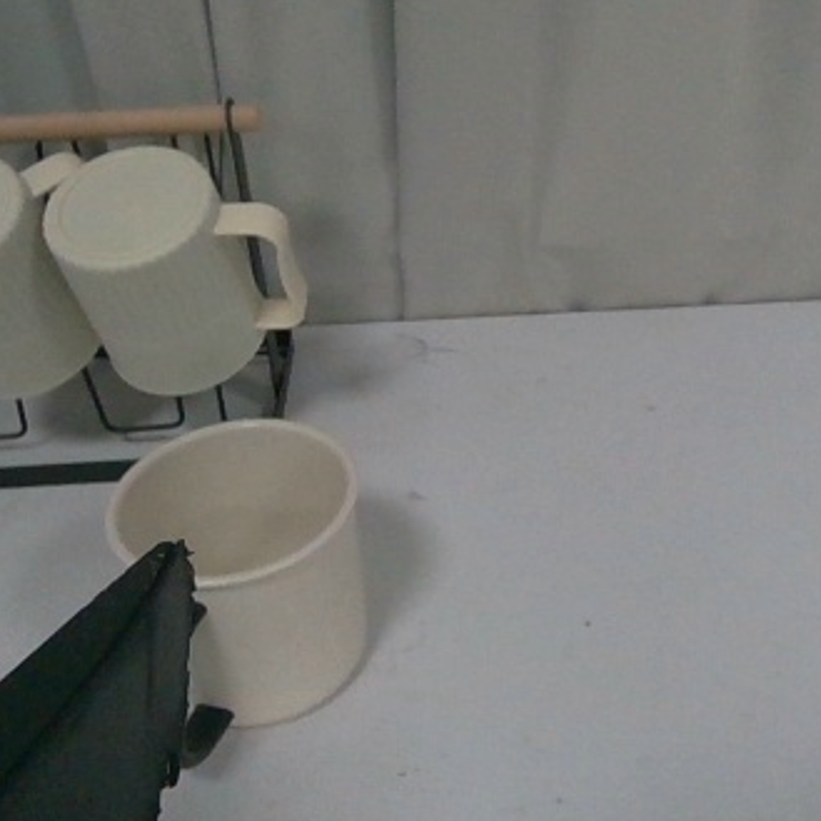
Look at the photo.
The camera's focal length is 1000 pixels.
Input: depth of the small white cup near (145, 243)
A: 833 mm
B: 420 mm
Output: B
Input: More than 58 mm wide: is that true of the small white cup near (145, 243)?
A: Yes
B: No
Output: A
